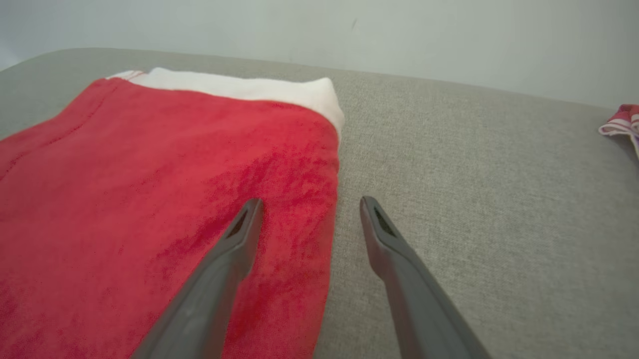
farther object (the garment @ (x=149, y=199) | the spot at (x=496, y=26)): the spot at (x=496, y=26)
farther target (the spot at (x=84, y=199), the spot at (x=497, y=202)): the spot at (x=497, y=202)
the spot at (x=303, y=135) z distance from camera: 11 centimetres
